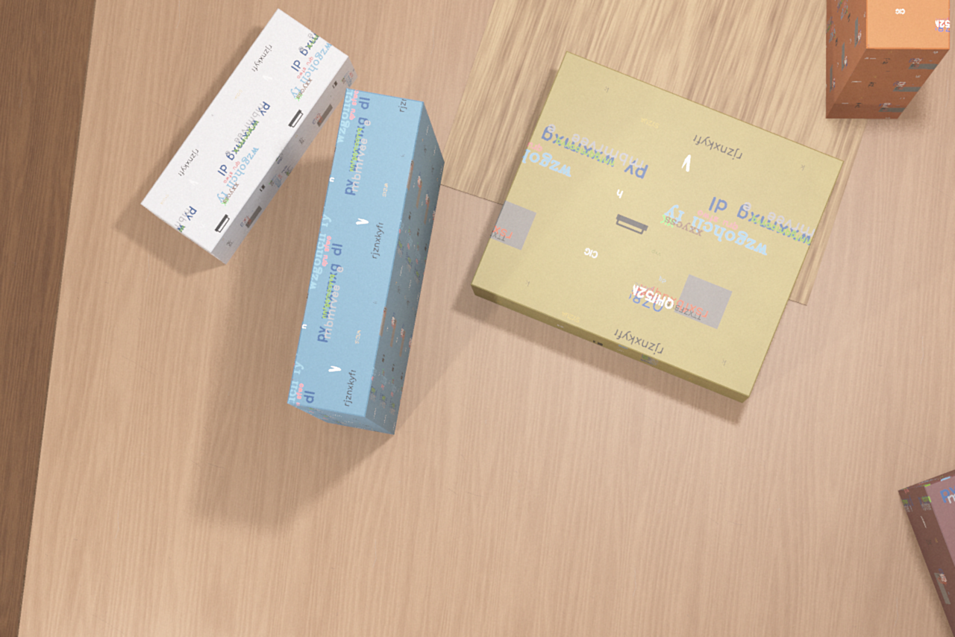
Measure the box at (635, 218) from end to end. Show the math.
True size ≈ 21.5 cm
Endpoints: (517, 171), (795, 282)
Size in the image = √((795 − 517)² + (282 − 171)²) = 299 px
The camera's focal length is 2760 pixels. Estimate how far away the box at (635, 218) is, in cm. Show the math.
Distance = focal length × true size / size in the image = 2760 × 21.5 / 299 = 198.5 cm
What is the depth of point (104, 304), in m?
2.08
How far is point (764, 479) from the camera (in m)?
2.06
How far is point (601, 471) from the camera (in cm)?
206.1
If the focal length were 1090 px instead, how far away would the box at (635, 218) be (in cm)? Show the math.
Distance = focal length × true size / size in the image = 1090 × 21.5 / 299 = 78.4 cm
